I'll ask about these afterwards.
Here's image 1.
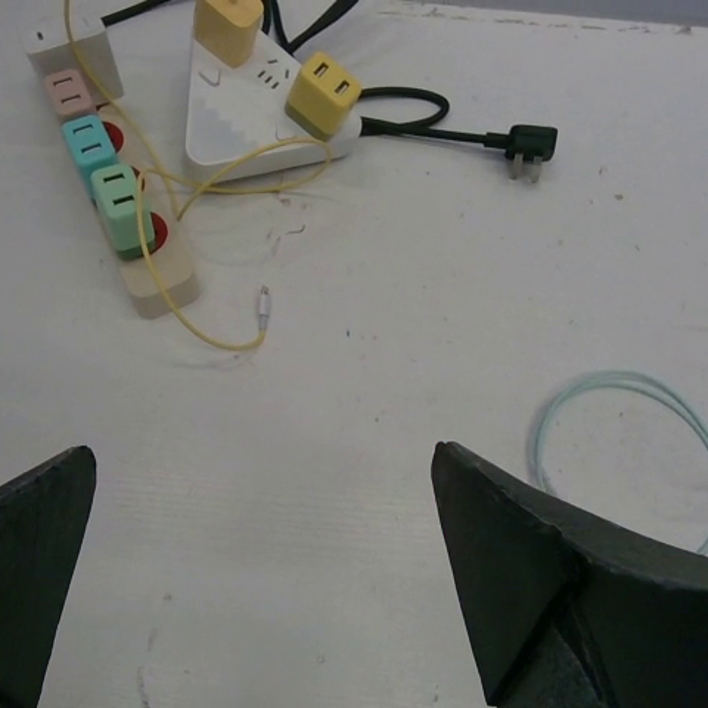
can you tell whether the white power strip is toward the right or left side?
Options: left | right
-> left
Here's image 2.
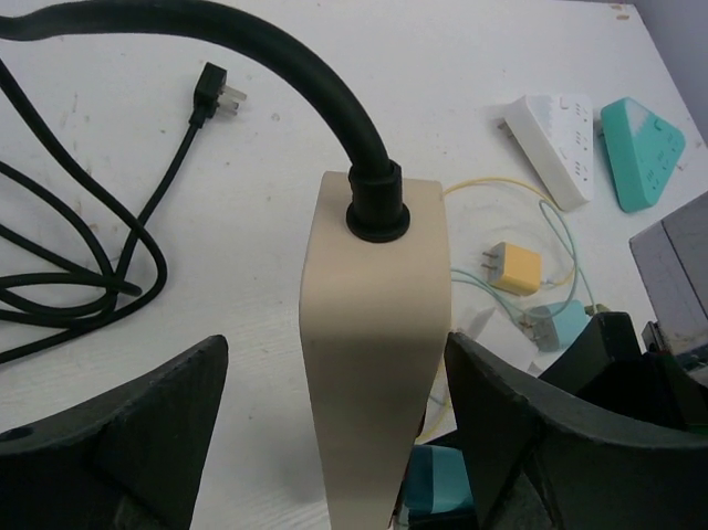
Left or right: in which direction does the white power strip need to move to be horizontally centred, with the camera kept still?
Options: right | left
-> left
